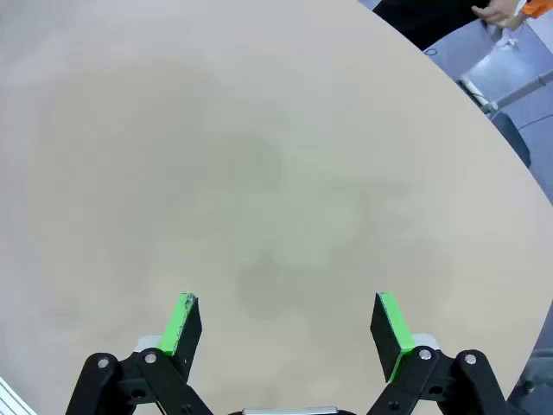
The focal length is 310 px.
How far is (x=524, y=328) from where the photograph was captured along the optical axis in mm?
299

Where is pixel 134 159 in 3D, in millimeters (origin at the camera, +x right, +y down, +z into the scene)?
(-124, -46, 246)

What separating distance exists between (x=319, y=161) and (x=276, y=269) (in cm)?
10.2

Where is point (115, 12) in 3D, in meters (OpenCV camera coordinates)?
(-0.178, -0.219, 0.257)

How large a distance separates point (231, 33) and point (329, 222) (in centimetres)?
20.9

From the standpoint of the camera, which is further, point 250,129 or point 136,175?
point 250,129

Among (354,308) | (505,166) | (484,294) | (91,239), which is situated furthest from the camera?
(505,166)

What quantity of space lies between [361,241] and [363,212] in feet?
0.087

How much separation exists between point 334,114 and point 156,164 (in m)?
0.168

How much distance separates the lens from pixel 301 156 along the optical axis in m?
0.270

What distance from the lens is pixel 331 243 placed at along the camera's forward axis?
0.871 ft

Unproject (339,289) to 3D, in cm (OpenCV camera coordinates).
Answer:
(5.3, 6.6, 26.2)

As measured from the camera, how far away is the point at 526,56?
157.4 cm

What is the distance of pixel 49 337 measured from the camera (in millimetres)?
213

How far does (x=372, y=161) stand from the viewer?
0.925ft

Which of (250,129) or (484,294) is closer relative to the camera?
(250,129)

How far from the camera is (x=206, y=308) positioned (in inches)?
9.52

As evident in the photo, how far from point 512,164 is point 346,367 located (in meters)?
0.323

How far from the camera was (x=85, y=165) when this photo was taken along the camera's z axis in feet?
0.778

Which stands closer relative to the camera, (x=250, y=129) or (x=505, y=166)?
(x=250, y=129)

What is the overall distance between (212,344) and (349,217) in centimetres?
16.1

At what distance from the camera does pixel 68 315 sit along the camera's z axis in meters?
0.220

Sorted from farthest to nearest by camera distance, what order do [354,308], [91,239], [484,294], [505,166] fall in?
1. [505,166]
2. [484,294]
3. [354,308]
4. [91,239]
